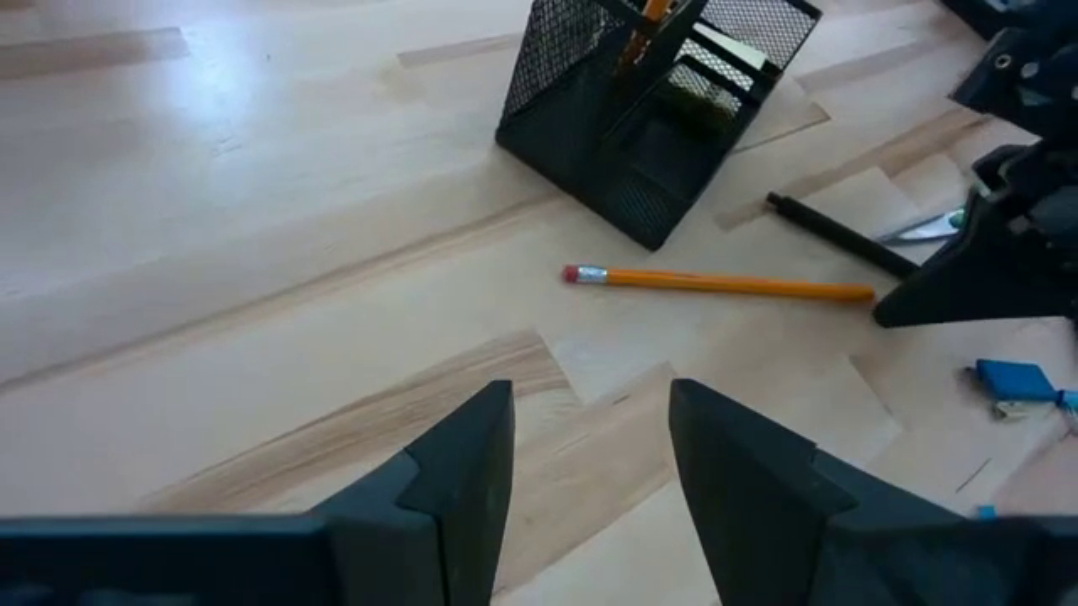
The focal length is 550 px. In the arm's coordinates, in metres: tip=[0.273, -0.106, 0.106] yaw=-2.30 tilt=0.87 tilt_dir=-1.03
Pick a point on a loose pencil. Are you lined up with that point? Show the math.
Loose pencil: pixel (725, 285)
Spot straight below the gripper: (472, 486)
Offset right in the picture: about 0.121 m
Offset up in the picture: about 0.102 m
Picture right, in the arm's axes = (cos(yaw), sin(yaw)) = (cos(-2.30), sin(-2.30)) = (-0.666, -0.746)
Picture up, in the arm's axes = (-sin(yaw), cos(yaw)) = (0.746, -0.666)
Move = offset right * picture right + offset up * picture up = 0.121 * (-0.666, -0.746) + 0.102 * (0.746, -0.666) = (-0.004, -0.158) m
New position = tip + move = (0.273, -0.106) + (-0.004, -0.158) = (0.269, -0.264) m
Length of the move = sqrt((-0.004)^2 + (-0.158)^2) = 0.158 m
Lined up (within 0.02 m)? 0.158 >= 0.02, so no
